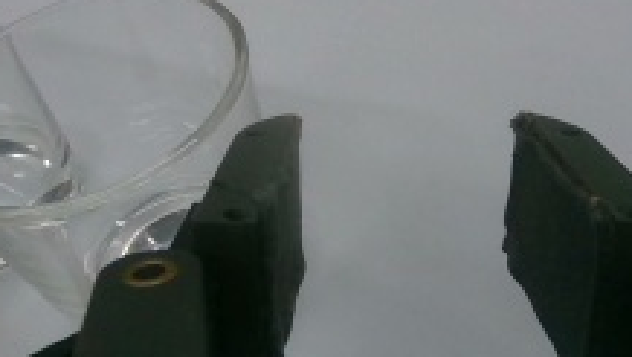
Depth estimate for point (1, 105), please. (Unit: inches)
6.3 in, roughly.

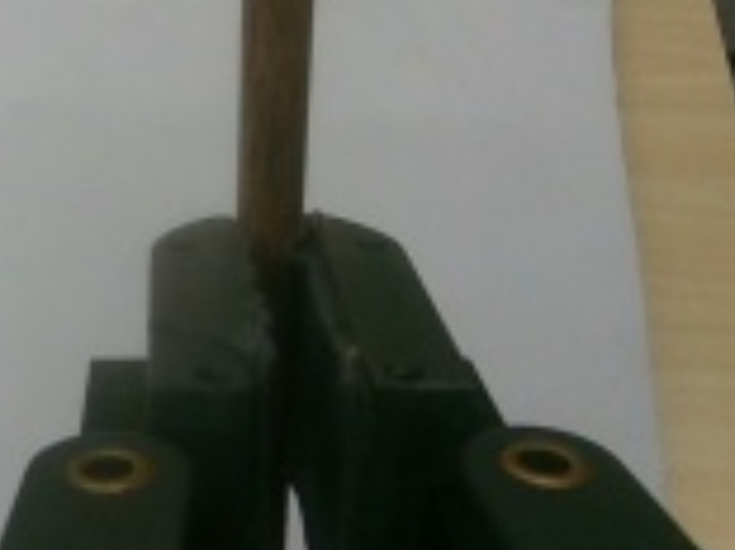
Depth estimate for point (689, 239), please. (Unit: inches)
11.6 in, roughly.

